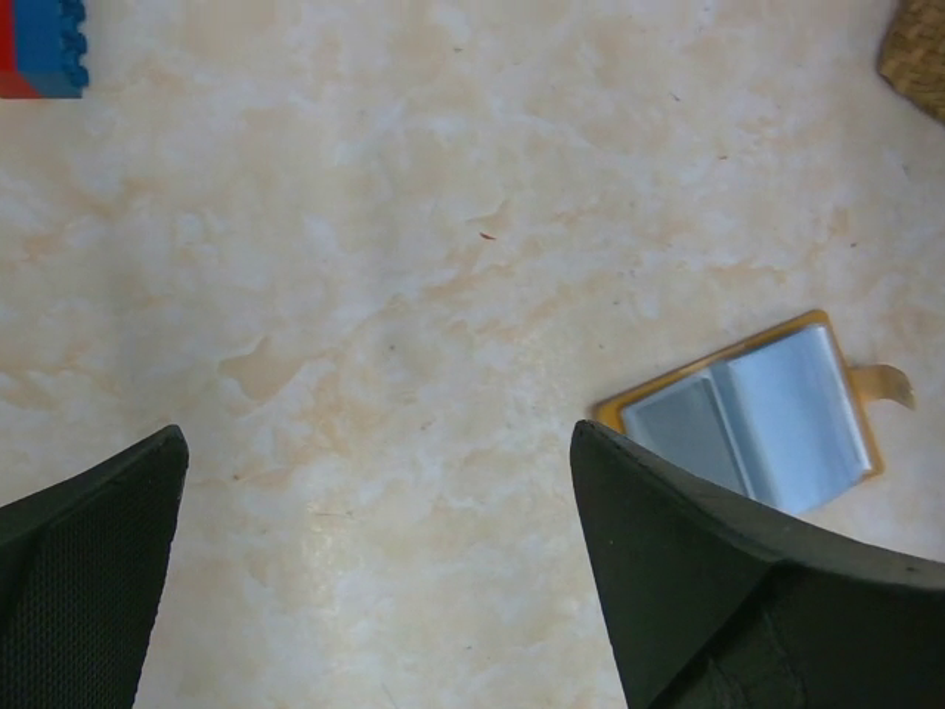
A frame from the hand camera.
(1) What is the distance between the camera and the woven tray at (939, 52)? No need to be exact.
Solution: About 35 cm.
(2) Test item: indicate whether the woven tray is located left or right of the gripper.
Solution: Right.
